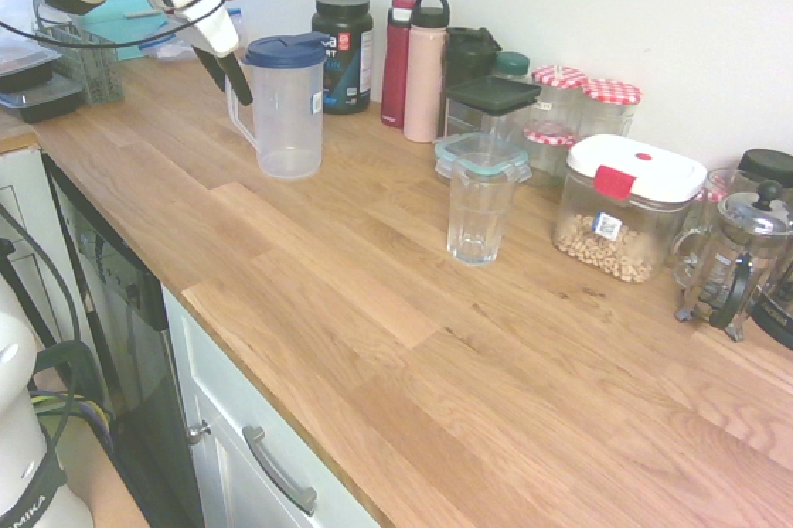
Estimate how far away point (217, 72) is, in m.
0.890
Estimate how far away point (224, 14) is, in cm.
72.6
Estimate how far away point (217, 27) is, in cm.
72.6
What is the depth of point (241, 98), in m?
0.831
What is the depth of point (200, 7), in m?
0.715
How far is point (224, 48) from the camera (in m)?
0.739
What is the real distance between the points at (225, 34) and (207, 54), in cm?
14.9
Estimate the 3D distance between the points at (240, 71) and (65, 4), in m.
0.241
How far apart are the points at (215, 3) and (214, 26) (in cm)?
2.9
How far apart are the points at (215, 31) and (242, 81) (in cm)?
10.5
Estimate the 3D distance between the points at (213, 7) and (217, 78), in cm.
18.7
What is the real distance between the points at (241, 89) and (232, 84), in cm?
1.7
